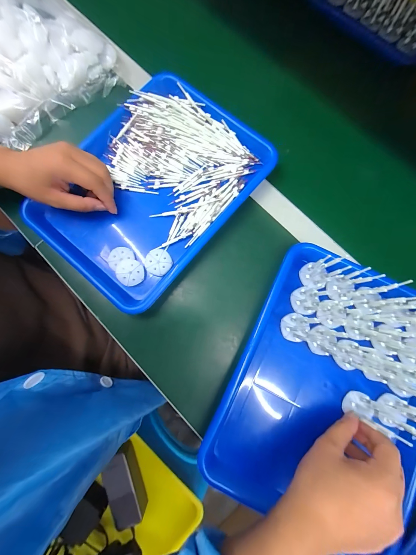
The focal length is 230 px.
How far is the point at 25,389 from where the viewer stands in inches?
9.64

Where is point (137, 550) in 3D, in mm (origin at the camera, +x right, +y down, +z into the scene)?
(-131, 504, 433)

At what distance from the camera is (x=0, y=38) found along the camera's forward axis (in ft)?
1.154

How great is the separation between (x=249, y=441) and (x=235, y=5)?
78.2cm

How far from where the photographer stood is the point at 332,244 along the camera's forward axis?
35.8 cm

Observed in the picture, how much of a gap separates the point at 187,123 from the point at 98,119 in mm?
150

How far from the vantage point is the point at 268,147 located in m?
0.349

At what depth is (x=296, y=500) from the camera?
23.1cm

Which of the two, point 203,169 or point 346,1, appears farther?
point 346,1

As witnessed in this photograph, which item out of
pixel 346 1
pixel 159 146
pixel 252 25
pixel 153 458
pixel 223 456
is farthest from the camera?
pixel 153 458

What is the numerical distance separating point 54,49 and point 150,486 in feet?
2.776

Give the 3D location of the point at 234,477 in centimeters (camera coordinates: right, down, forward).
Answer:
(3.3, 24.6, 28.9)

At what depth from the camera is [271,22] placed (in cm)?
46.8

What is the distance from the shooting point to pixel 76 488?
25.5 cm

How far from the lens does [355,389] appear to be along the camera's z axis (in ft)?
1.038

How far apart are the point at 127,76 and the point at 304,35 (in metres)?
0.341

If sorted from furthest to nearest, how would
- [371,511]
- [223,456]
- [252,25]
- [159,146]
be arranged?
[252,25] > [159,146] > [223,456] > [371,511]

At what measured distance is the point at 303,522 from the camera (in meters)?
0.218

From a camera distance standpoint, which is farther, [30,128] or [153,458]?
[153,458]

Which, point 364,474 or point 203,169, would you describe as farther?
point 203,169

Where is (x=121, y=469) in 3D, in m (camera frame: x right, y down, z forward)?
(-0.167, 0.371, 0.454)

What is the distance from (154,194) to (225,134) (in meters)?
0.145

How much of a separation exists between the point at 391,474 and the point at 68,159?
49.8 cm
